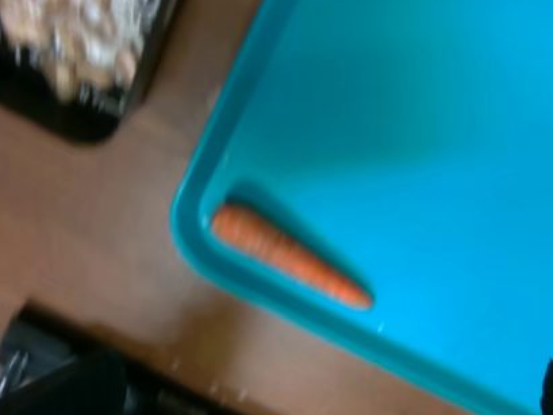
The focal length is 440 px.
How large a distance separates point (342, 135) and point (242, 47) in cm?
7.7

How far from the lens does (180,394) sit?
0.38 m

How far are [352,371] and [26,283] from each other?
0.27 meters

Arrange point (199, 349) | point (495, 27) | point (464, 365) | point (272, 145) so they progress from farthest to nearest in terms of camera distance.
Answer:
point (199, 349) → point (464, 365) → point (272, 145) → point (495, 27)

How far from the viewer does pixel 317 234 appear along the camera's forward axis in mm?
302

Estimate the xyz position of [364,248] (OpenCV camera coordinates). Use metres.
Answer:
(0.062, 0.028, 0.300)

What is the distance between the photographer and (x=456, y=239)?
0.28 m

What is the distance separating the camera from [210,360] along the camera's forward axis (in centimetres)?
37.7

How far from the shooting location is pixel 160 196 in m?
0.32

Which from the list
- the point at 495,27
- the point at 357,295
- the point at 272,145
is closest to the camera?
the point at 495,27

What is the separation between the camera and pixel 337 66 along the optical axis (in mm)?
252

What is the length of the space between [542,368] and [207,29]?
0.34 metres

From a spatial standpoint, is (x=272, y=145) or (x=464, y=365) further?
(x=464, y=365)

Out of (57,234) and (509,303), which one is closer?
(509,303)

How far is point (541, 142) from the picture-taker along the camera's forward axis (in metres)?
0.25

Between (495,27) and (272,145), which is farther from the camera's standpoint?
(272,145)

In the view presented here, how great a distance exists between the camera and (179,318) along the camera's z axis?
36.2 centimetres

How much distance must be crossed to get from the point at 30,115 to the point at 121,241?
0.362 ft

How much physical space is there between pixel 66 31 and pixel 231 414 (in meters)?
0.33

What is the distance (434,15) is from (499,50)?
1.63 inches

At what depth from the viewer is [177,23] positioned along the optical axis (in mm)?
264

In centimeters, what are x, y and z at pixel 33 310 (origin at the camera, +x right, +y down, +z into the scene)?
(-19.7, 8.5, 38.6)

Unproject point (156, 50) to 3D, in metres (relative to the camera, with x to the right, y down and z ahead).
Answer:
(-0.068, -0.091, 0.267)
